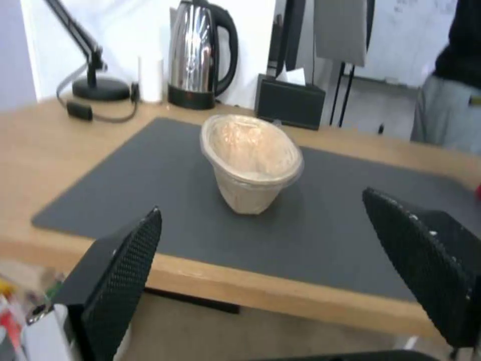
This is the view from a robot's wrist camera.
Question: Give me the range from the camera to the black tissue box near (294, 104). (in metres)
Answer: 0.711

